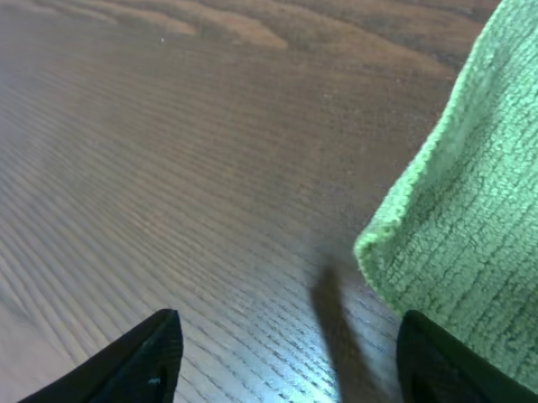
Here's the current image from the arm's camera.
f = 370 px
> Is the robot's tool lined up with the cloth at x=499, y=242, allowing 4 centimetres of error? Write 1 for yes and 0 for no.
0
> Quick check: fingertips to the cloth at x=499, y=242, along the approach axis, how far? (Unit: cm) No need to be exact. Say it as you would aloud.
Two centimetres.
